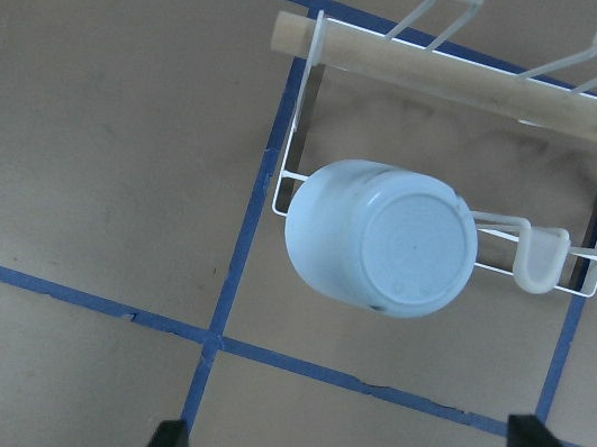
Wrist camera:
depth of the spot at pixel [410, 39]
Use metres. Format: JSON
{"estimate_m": 0.360}
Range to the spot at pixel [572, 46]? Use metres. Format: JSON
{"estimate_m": 0.364}
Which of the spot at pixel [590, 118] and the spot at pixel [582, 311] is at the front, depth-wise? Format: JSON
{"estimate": "spot at pixel [590, 118]"}
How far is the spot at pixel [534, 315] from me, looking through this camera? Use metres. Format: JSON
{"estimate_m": 0.365}
